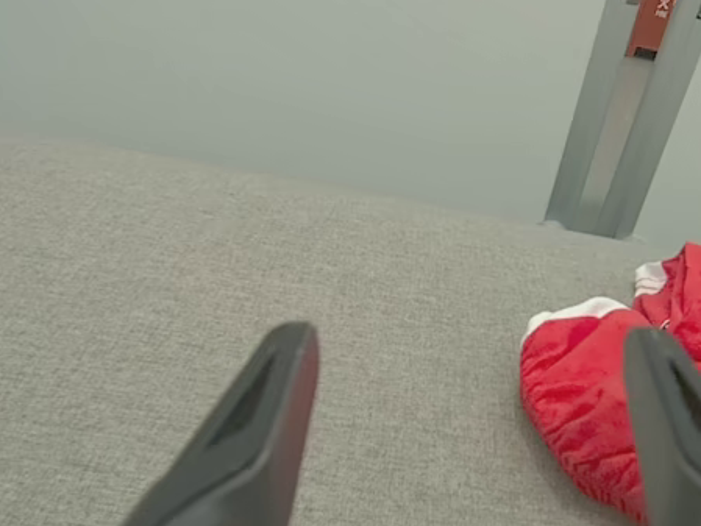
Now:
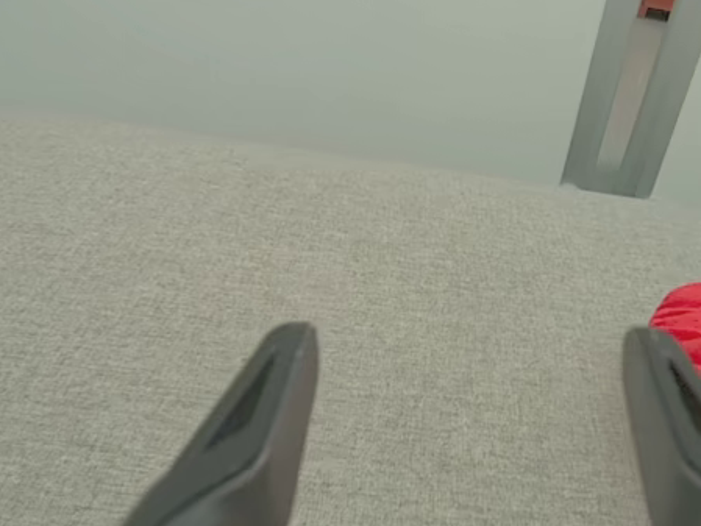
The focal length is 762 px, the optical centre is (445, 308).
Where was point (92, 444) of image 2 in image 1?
[87, 464]
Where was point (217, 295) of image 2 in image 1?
[210, 324]
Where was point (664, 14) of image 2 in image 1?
[651, 54]
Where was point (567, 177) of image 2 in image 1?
[550, 216]
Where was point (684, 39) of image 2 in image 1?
[669, 82]
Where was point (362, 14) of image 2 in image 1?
[357, 50]
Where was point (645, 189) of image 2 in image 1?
[626, 230]
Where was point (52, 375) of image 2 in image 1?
[49, 396]
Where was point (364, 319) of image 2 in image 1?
[349, 351]
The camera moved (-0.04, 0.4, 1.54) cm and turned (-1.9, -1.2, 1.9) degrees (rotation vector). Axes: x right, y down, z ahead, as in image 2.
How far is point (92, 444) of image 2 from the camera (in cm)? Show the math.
In image 1: (87, 464)
Lens distortion: small
Corrected for the turn = (87, 464) rotated by (1.9, 1.2, -1.9) degrees = (113, 448)
Parallax in x = 113 - 92 = 21 px
Pixels from centre = 113 - 445 = -332 px
Depth = (focal length · move right - pixels from centre · move ahead) / parallax = (762 · (-0.04) - (-332) · 1.54) / 21 = (-30.48 - (-511.28)) / 21 = 480.8 / 21 = 22.9 cm
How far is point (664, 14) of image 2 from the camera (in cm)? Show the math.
In image 1: (651, 54)
Lens distortion: small
Corrected for the turn = (651, 54) rotated by (1.9, 1.2, -1.9) degrees = (662, 17)
Parallax in y = 17 - 14 = 3 px, too small to triangulate
Estimated depth ≈ 68.2 cm
